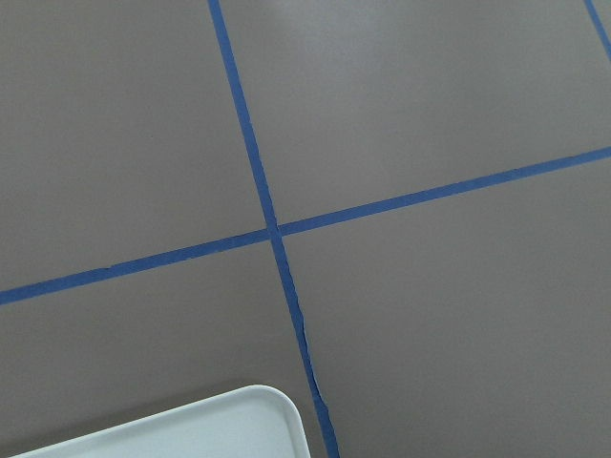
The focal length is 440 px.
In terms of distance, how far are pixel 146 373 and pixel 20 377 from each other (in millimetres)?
88

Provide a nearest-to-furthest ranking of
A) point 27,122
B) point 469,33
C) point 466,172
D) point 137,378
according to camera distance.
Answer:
point 137,378 < point 27,122 < point 466,172 < point 469,33

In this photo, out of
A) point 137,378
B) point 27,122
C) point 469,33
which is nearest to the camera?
point 137,378

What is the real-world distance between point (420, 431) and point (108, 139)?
1.145 feet

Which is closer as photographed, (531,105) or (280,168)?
(280,168)

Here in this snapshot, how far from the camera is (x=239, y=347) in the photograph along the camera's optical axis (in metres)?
0.349

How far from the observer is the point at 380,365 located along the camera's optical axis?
363mm

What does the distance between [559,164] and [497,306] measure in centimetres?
15.8

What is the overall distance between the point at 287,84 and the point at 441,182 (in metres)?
0.166

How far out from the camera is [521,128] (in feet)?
1.415

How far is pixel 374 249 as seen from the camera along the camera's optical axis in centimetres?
38.3

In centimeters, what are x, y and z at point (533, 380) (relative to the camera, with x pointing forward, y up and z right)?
(38.1, -12.8, 19.5)

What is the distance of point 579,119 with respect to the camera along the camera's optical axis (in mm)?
444

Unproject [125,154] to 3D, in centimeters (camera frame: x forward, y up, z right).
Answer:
(36.7, 6.4, -14.9)

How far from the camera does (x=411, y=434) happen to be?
1.168 ft

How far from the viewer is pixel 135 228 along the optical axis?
0.355 meters

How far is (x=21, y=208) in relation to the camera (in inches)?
13.60

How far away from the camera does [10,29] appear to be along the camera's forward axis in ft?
1.224

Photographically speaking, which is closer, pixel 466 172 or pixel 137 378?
pixel 137 378

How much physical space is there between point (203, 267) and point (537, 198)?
312 mm

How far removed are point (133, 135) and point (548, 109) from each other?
0.394 m

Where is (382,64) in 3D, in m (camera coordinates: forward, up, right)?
(0.422, 0.159, 0.072)

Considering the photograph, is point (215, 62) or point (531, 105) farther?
point (531, 105)
